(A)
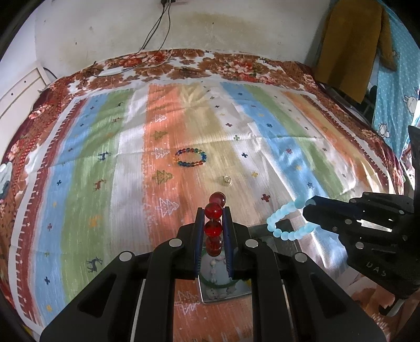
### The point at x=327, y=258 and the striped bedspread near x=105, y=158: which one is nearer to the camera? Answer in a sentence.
In the depth comparison of the point at x=327, y=258 and the striped bedspread near x=105, y=158, the closer one is the point at x=327, y=258.

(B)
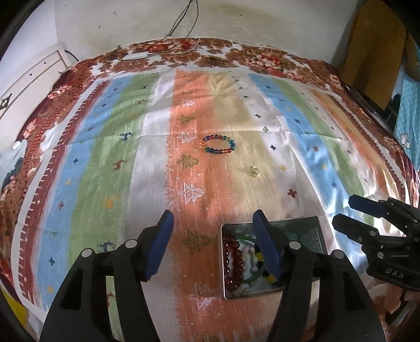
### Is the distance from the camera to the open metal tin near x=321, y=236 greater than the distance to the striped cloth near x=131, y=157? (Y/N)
N.

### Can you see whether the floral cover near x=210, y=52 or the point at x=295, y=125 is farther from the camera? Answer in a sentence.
From the camera's viewpoint, the farther of the floral cover near x=210, y=52 and the point at x=295, y=125 is the floral cover near x=210, y=52.

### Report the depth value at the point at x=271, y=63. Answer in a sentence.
From the viewpoint of this photo, the point at x=271, y=63 is 28.4 inches away.

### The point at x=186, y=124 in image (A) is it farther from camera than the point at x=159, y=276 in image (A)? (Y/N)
Y.

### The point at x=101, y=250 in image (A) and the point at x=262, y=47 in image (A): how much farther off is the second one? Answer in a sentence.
The offset in depth of the point at x=262, y=47 in image (A) relative to the point at x=101, y=250 in image (A) is 26.0 inches.

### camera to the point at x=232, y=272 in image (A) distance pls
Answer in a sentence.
The point at x=232, y=272 in image (A) is at a depth of 2.5 inches.

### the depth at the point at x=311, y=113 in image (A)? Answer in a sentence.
The camera's distance to the point at x=311, y=113 in image (A) comes out to 25.1 inches.

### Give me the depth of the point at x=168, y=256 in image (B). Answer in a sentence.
The camera sees the point at x=168, y=256 in image (B) at a depth of 7.9 inches.

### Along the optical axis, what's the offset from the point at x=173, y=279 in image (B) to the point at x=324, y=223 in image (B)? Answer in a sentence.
The additional distance from the camera to the point at x=324, y=223 in image (B), beyond the point at x=173, y=279 in image (B), is 2.4 inches.

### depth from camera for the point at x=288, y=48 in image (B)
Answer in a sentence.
Relative to the camera, the point at x=288, y=48 in image (B) sits at a depth of 31.2 inches.

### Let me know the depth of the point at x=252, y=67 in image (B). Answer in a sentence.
The point at x=252, y=67 in image (B) lies at roughly 26.3 inches from the camera.

